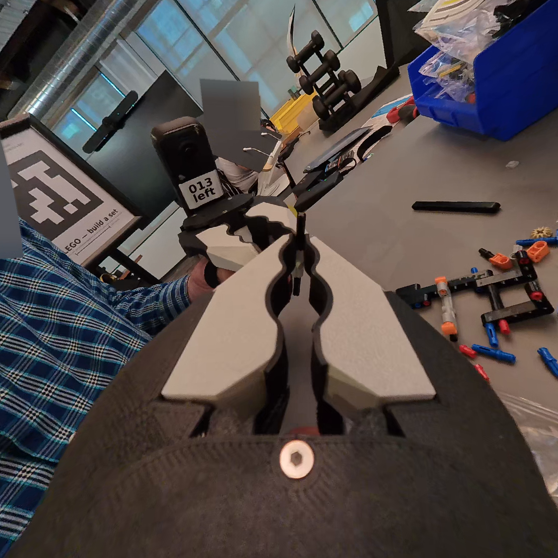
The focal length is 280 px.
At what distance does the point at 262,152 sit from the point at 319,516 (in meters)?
0.98

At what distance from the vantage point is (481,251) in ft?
0.73

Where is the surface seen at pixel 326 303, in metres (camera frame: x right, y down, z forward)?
(0.017, 0.008, 0.095)

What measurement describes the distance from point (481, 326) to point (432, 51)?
0.44 meters

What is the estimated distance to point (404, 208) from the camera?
1.154ft

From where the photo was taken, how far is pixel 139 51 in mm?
4047

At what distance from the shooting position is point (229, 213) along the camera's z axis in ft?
0.85

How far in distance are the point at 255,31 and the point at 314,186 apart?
4.84m

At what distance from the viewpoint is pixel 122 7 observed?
3.32 m

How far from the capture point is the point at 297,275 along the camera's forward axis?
176 millimetres

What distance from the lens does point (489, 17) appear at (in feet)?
0.82

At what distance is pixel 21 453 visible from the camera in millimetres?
206

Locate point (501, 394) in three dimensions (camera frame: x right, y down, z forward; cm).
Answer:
(13.1, 6.6, 15.9)

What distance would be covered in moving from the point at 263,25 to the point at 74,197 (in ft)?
16.08

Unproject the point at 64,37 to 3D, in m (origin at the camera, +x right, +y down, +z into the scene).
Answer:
(-2.610, -3.000, 3.551)

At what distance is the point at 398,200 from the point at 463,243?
147 millimetres

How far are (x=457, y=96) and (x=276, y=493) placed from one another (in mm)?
490

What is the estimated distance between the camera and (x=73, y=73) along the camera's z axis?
364.8cm
